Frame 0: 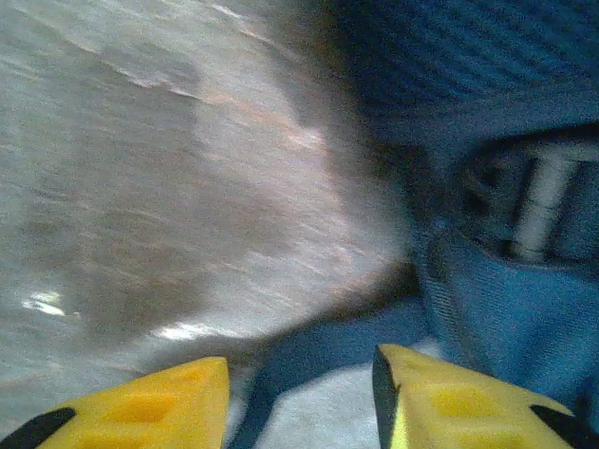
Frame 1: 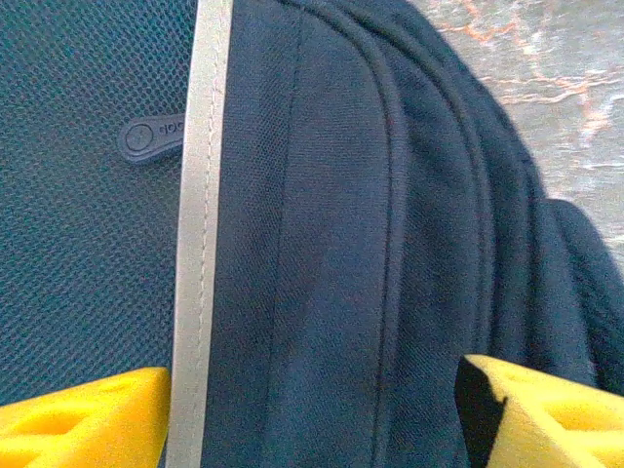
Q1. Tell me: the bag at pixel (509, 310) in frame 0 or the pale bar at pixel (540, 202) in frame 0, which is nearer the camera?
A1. the pale bar

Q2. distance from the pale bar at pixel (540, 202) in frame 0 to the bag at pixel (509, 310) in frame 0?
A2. 41 mm

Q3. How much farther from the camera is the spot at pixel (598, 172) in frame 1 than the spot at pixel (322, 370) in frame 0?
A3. 63 mm

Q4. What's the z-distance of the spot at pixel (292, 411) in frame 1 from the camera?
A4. 101 mm

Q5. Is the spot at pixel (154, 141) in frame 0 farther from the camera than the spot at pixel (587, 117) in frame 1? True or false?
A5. false

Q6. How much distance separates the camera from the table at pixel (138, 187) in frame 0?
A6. 92 mm

